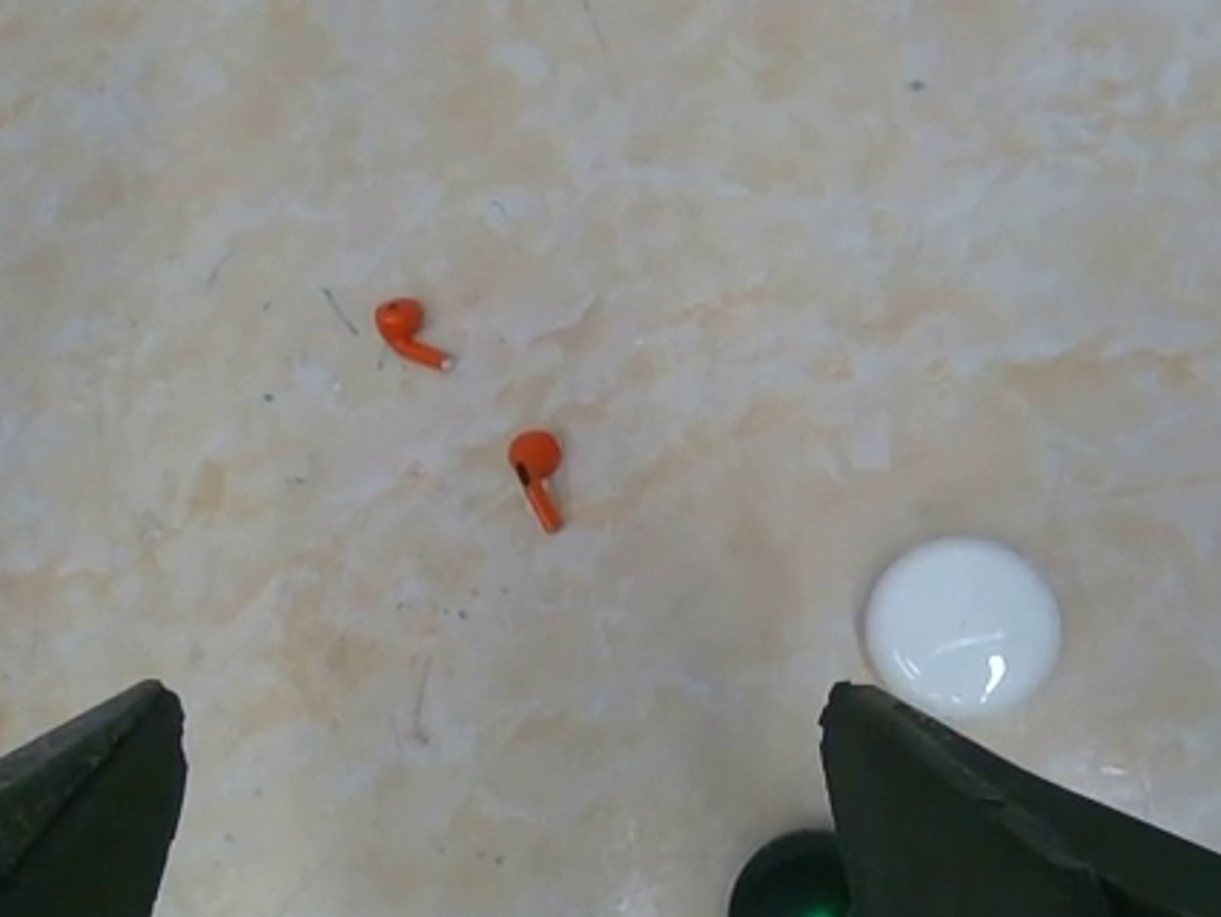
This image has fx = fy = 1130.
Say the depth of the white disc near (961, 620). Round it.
roughly 29 centimetres
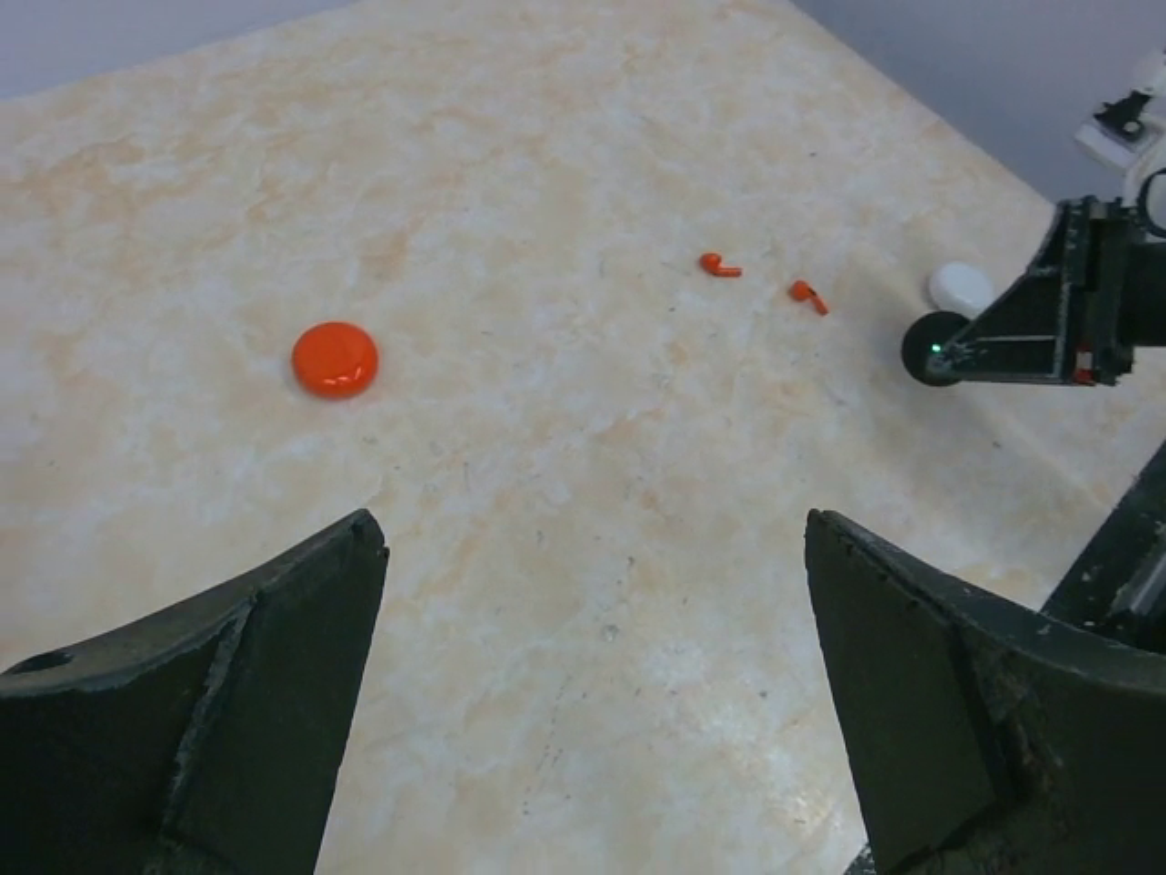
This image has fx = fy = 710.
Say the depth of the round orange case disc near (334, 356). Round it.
roughly 41 centimetres
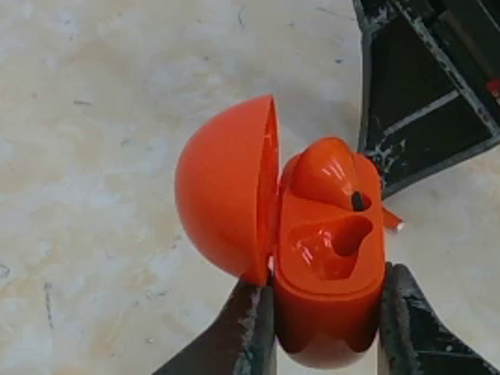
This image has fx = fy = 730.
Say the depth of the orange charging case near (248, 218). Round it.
roughly 12 centimetres
